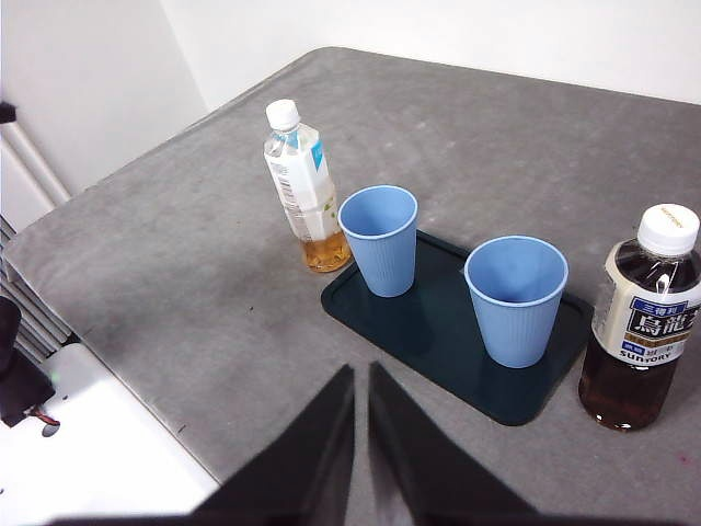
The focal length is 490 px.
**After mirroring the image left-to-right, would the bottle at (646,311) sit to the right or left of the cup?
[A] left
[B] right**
[A]

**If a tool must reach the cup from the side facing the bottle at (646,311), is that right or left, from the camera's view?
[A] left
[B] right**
[B]

